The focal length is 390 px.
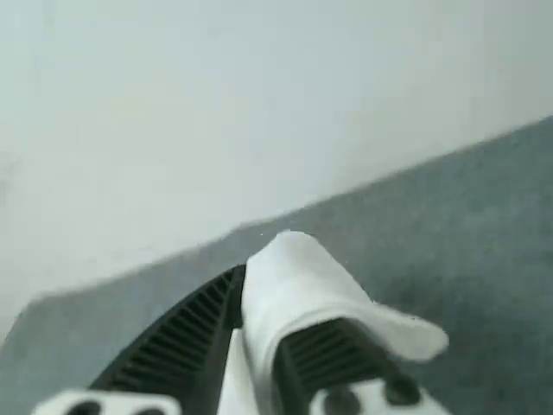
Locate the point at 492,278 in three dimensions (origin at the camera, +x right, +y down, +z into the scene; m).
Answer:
(0.203, 0.066, 0.367)

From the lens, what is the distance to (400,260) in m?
0.418

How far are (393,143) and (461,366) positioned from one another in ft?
0.931

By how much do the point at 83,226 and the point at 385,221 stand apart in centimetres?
41.0

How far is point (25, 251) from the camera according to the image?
1.875ft

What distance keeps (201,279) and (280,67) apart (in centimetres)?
27.7

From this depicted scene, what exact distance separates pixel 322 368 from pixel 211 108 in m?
0.406

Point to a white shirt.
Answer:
[298, 280]

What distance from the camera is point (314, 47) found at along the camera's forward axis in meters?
0.420

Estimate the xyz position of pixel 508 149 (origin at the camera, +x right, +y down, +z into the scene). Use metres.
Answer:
(0.279, -0.071, 0.468)

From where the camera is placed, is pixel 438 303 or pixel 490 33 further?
pixel 490 33

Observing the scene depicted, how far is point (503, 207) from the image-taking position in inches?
16.39

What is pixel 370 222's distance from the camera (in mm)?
470

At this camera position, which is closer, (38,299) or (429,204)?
(429,204)

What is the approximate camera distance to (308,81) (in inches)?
17.51

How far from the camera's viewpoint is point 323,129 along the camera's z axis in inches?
19.19

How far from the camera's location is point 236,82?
43.8 cm

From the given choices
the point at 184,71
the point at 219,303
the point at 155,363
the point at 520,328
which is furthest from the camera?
the point at 184,71
